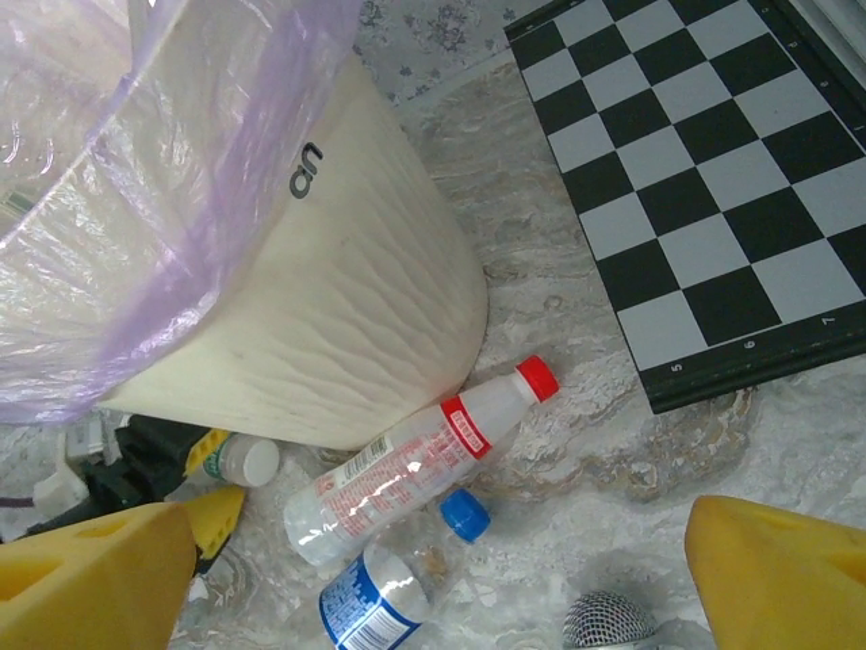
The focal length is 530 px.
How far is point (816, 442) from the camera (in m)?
0.29
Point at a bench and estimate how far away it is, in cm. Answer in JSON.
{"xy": [568, 408], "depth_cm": 36.2}
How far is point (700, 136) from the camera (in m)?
0.35
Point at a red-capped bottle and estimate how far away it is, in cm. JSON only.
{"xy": [407, 462], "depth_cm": 34.5}
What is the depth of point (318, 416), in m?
0.30
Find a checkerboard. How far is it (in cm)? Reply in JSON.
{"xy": [704, 178], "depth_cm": 33.7}
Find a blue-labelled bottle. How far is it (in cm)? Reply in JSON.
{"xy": [359, 601], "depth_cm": 31.2}
